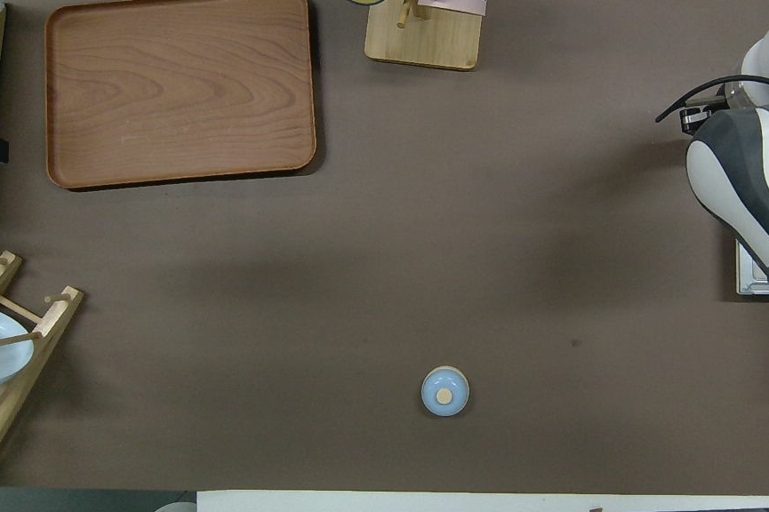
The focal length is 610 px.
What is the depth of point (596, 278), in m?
0.847
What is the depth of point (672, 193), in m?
0.852
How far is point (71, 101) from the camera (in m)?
0.857
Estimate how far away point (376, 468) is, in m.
0.819
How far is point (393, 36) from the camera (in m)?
0.863
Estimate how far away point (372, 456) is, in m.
0.819
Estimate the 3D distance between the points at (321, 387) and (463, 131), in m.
0.407
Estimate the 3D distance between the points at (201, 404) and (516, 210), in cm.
50.4
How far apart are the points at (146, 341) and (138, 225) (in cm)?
16.1
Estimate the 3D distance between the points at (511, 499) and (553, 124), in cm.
51.7
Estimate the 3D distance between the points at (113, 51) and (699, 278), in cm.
89.5
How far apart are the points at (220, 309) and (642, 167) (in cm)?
62.0
